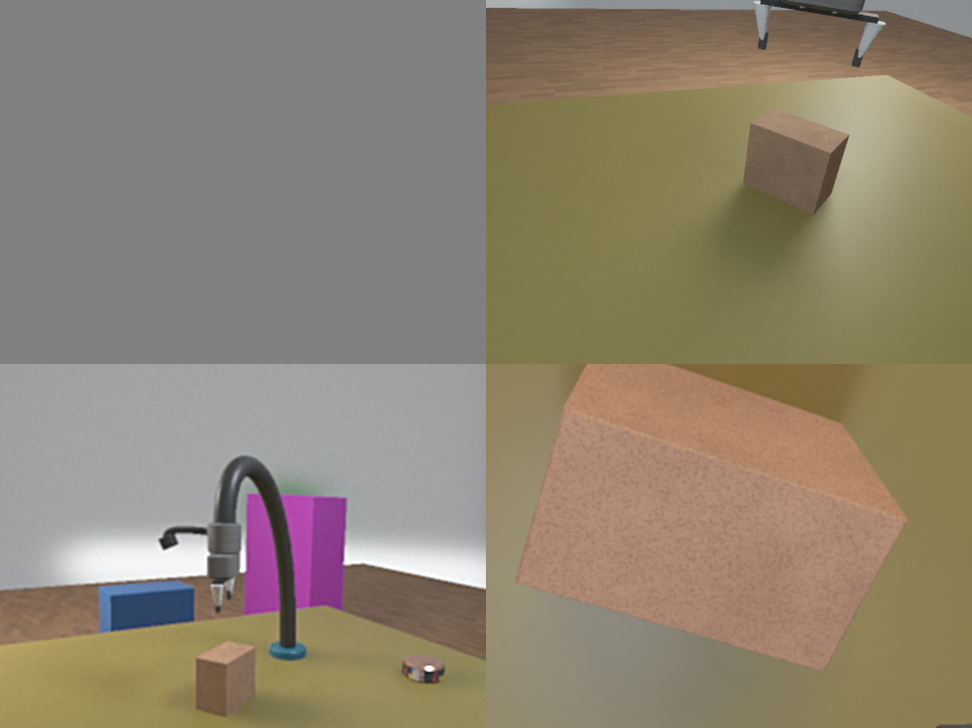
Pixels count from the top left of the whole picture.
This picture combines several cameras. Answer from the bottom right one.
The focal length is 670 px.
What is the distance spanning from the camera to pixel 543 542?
206 millimetres

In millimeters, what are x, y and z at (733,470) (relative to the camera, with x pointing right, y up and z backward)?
(1, 23, -198)

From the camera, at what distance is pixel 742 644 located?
0.751ft

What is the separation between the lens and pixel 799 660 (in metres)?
0.233

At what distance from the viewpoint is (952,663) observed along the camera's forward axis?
361 mm

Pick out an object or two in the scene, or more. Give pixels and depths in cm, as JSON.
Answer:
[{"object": "box", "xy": [707, 511], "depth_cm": 20.4}]

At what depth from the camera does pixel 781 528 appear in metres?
0.209

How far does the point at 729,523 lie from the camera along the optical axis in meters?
0.207

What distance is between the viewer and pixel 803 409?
0.290 m

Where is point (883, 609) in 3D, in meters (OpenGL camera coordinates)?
(0.076, -0.031, -0.343)

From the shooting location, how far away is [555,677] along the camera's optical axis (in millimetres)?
352
